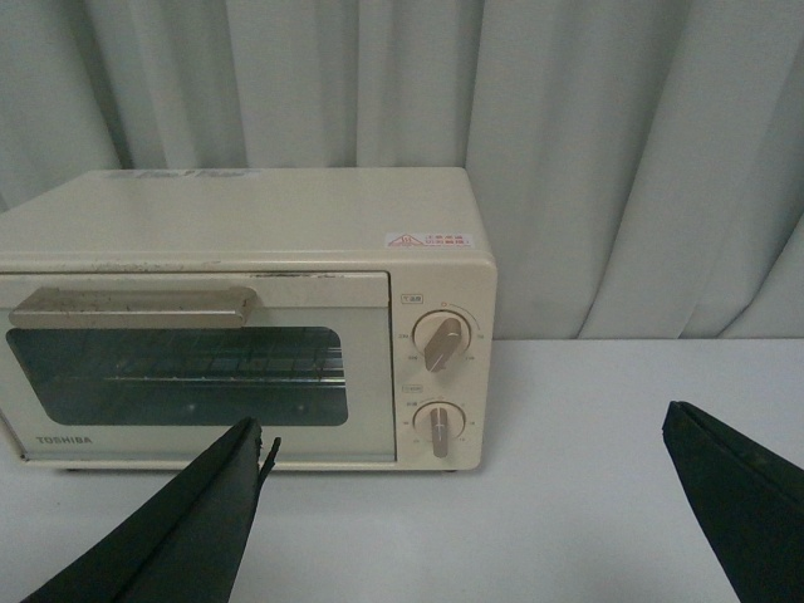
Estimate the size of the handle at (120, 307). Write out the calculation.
Real span ≈ 13.3 cm
Opposite edges: (16, 307), (251, 307)
Span in the image = 251 − 16 = 235 px
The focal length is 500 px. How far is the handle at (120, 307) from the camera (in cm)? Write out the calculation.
Distance from the camera = focal length × real span ÷ span in the image = 500 × 13.3 ÷ 235 = 28.3 cm
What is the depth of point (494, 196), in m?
0.47
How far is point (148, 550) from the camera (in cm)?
6.5
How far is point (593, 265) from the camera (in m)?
0.52
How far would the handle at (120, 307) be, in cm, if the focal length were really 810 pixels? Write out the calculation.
Distance from the camera = focal length × real span ÷ span in the image = 810 × 13.3 ÷ 235 = 45.8 cm
